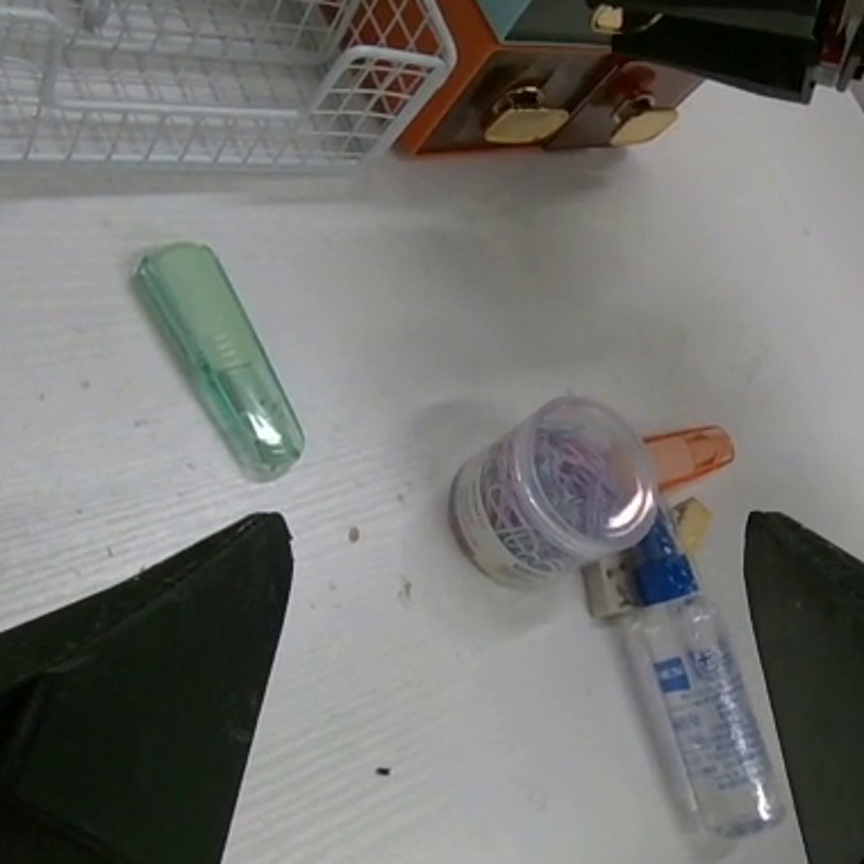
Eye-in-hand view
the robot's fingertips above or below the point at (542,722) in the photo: above
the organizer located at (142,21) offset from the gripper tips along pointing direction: 26.1 centimetres
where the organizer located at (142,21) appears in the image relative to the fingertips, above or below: above
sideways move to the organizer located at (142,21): left by 15.1 centimetres
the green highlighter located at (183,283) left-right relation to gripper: left
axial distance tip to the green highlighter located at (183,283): 14.5 centimetres
